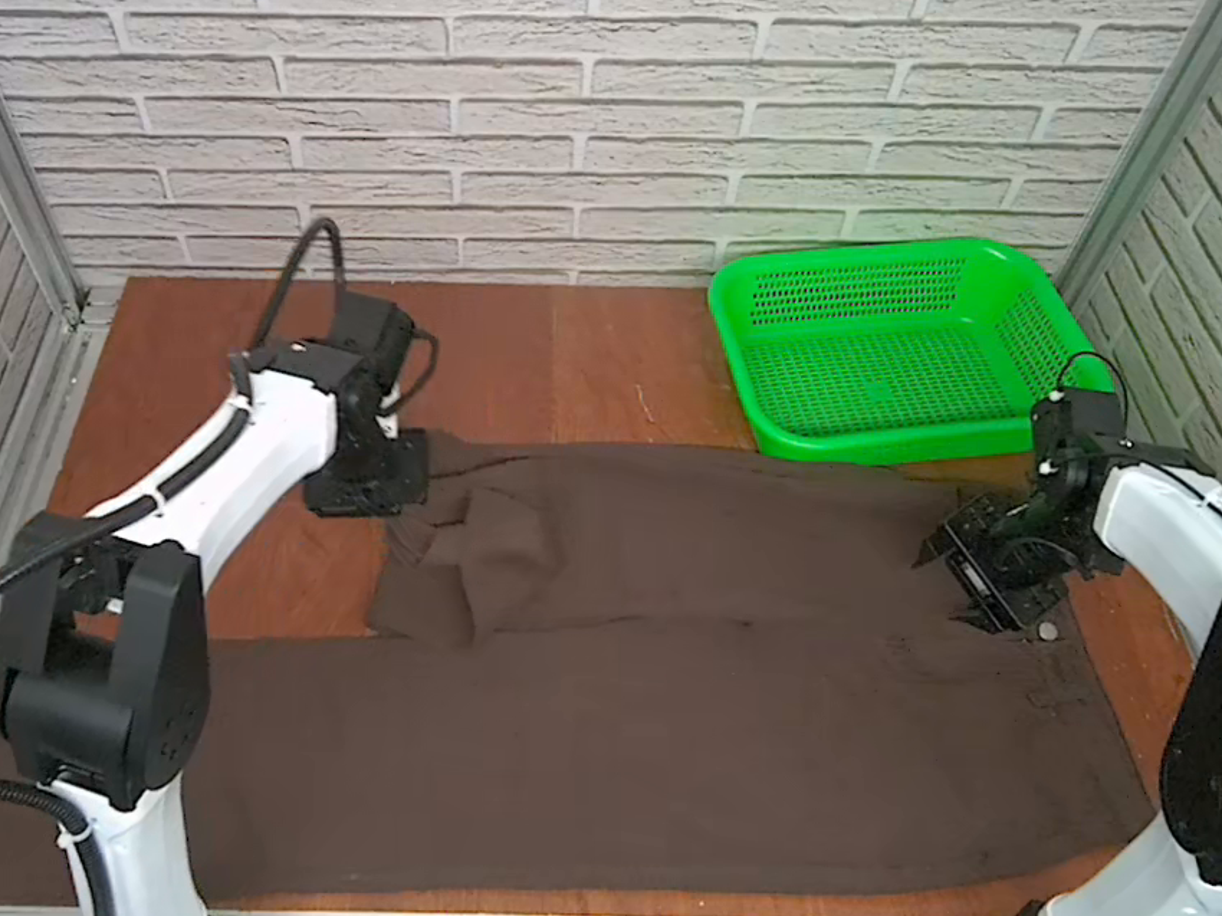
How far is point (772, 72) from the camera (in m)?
1.063
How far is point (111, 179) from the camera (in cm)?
115.3
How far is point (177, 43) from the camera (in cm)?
103.3
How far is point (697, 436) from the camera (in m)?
1.128
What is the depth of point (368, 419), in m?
0.721
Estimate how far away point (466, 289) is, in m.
1.261
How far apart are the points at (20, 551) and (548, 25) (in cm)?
73.3
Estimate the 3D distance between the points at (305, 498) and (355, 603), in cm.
16.9
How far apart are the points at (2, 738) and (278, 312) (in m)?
0.363
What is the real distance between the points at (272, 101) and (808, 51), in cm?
54.9
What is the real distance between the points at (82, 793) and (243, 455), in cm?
19.2
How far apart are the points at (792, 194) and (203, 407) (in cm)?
70.1
